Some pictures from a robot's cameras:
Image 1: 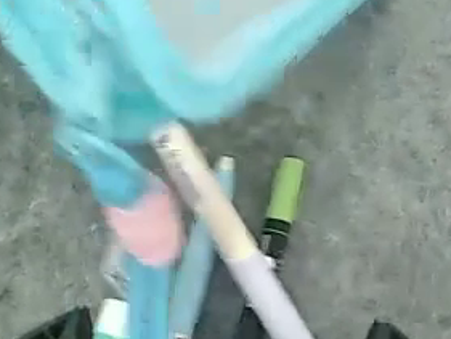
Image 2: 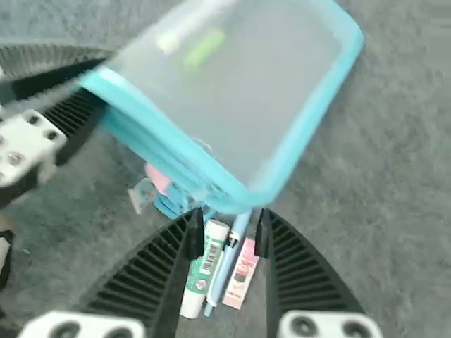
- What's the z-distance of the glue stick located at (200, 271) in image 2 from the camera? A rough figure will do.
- The scene depth at the glue stick located at (200, 271) in image 2 is 0.27 metres.
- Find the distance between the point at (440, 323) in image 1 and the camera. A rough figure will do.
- Along the camera's viewing axis, the point at (440, 323) in image 1 is 0.29 metres out.
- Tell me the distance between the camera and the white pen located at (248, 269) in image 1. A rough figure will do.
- The distance between the lens and the white pen located at (248, 269) in image 1 is 0.25 metres.
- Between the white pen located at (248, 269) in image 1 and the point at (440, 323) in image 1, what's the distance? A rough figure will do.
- The vector from the white pen located at (248, 269) in image 1 to the point at (440, 323) in image 1 has a length of 0.09 metres.
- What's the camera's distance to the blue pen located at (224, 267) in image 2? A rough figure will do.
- The blue pen located at (224, 267) in image 2 sits 0.27 metres from the camera.
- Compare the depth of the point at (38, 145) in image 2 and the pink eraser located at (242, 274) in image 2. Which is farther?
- When the point at (38, 145) in image 2 and the pink eraser located at (242, 274) in image 2 are compared by camera distance, the farther is the pink eraser located at (242, 274) in image 2.
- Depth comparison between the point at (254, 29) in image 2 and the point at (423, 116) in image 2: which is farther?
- Between the point at (254, 29) in image 2 and the point at (423, 116) in image 2, the object deeper in the scene is the point at (423, 116) in image 2.
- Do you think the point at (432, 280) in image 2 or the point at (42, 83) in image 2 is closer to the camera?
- Of the two, the point at (432, 280) in image 2 and the point at (42, 83) in image 2, the one nearest the camera is the point at (42, 83) in image 2.
